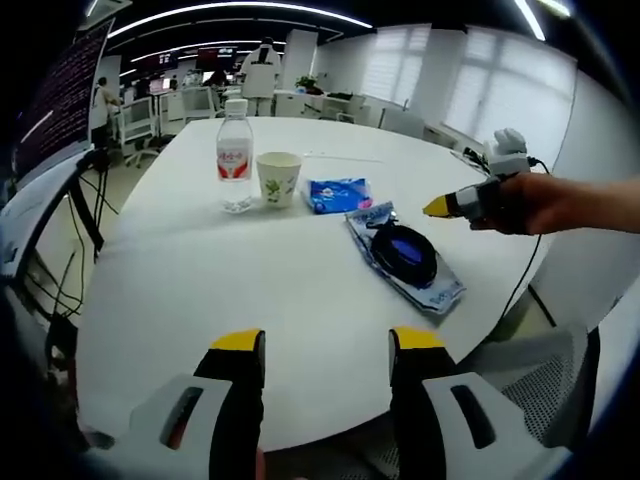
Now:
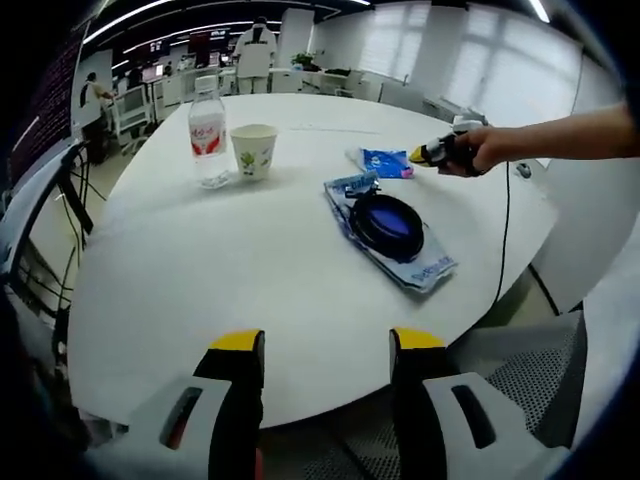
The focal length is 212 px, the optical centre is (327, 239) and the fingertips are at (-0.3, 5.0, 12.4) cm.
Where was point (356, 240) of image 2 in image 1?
[379, 268]
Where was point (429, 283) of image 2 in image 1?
[445, 306]
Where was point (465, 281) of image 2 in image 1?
[473, 302]
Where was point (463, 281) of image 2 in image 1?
[471, 303]
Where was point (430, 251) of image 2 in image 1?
[443, 277]
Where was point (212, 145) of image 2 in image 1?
[239, 170]
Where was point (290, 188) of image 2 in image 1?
[312, 216]
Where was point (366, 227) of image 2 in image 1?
[387, 256]
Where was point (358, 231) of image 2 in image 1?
[381, 260]
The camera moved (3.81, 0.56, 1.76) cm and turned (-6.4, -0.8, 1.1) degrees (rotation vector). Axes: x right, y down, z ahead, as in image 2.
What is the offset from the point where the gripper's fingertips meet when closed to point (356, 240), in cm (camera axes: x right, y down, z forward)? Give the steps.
In image 1: (379, 268)
Lens distortion: small
Corrected for the turn = (379, 268) rotated by (6.4, 0.8, -1.1) degrees = (382, 243)
Parallax in x = 382 - 356 = 26 px
Pixels from centre = 382 - 327 = 55 px
Depth = (focal length * move right - pixels from centre * move ahead) / parallax = (212 * 3.81 - 55 * 1.76) / 26 = (807.72 - 96.8) / 26 = 710.92 / 26 = 27.3 cm
Right of the camera = (x - centre x) * depth / focal length = (356 - 327) * 27.3 / 212 = 3.7 cm
Down from the camera = (y - centre y) * depth / focal length = (240 - 239) * 27.3 / 212 = 0.1 cm
Offset = (right, down, depth) - fingertips = (3.7, 0.1, 27.3) - (-0.3, 5.0, 12.4) = (4.0, -4.9, 14.9) cm
If I closed now, would that point be between the fingertips? no
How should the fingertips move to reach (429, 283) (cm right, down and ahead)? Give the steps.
In image 1: (445, 306)
Lens distortion: too large to triangulate
Estimated depth ≈ 21.5 cm
Right of the camera ≈ 11.5 cm
Down from the camera ≈ 4.9 cm
Offset = (right, down, depth) - fingertips = (11.5, 4.9, 21.5) - (-0.3, 5.0, 12.4) = (11.8, -0.1, 9.1) cm
If I closed now, would that point be between the fingertips? no
